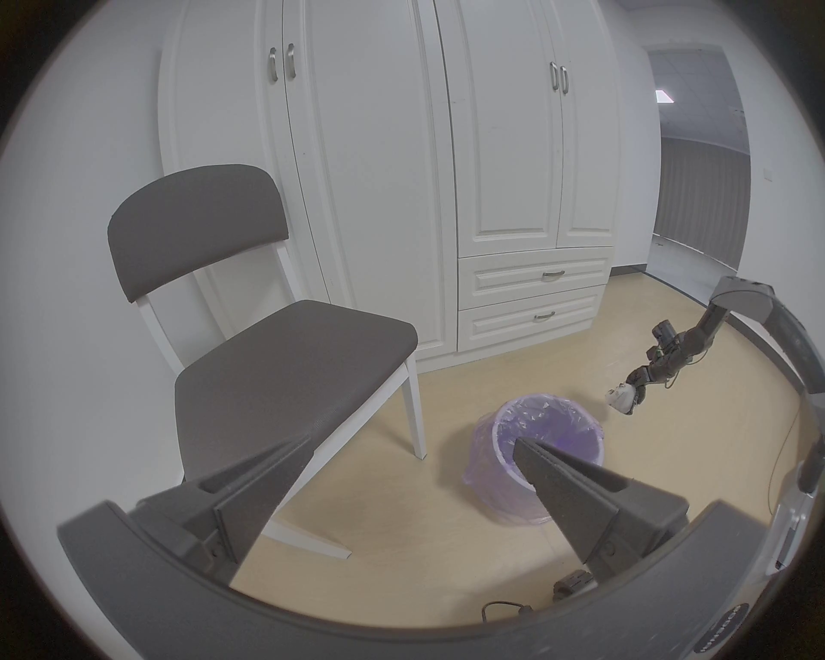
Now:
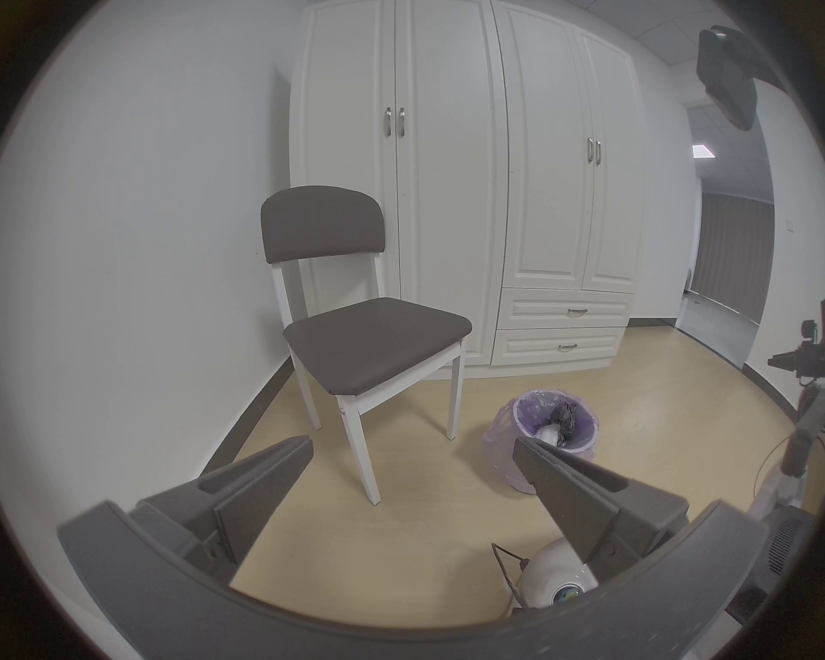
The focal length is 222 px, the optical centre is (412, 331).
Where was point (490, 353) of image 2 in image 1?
[455, 339]
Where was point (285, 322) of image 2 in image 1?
[175, 370]
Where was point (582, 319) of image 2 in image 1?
[558, 283]
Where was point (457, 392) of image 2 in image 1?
[416, 416]
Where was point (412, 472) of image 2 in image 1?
[382, 510]
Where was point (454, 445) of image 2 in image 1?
[428, 466]
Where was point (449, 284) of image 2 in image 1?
[387, 264]
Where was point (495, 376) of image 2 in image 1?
[464, 362]
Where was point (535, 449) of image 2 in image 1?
on the gripper
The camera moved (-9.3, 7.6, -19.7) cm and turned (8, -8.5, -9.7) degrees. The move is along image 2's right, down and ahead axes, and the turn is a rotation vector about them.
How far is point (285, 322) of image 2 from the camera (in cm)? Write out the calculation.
Same point in image 1: (175, 370)
Lens distortion: too large to triangulate
Depth by eye ≈ 57.3 cm
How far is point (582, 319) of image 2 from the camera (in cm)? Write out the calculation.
Same point in image 1: (558, 283)
Lens distortion: too large to triangulate
Depth by eye ≈ 89.4 cm
